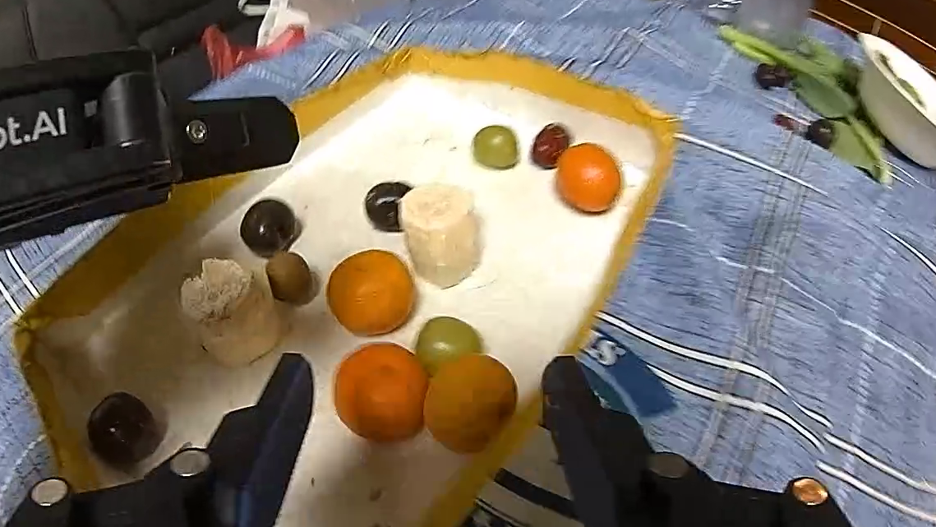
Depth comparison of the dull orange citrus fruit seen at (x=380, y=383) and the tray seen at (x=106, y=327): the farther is the tray.
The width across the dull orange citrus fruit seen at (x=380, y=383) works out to 3 cm.
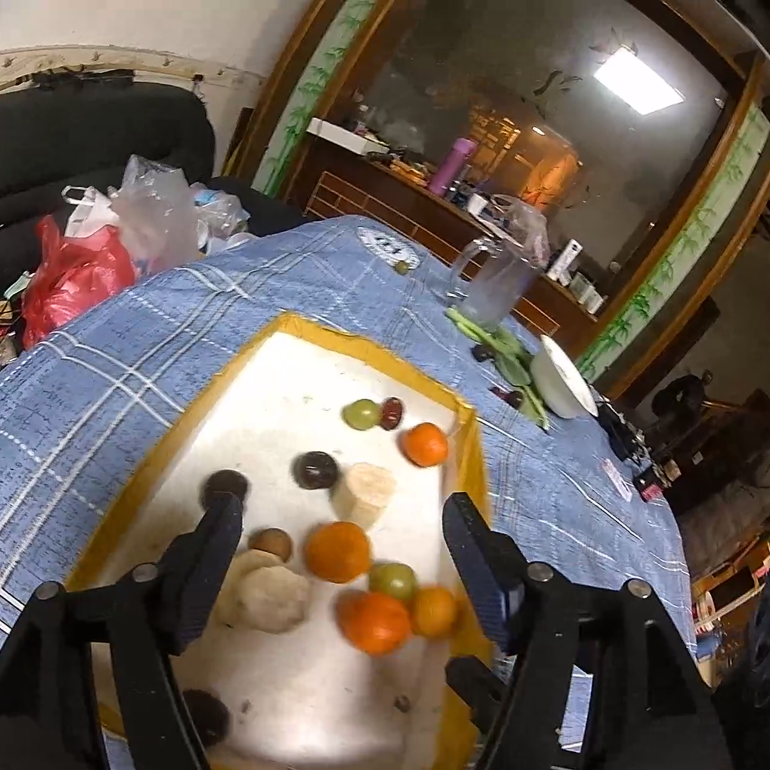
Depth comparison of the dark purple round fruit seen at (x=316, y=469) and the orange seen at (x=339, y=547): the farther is the dark purple round fruit.
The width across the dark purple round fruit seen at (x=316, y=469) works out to 3 cm.
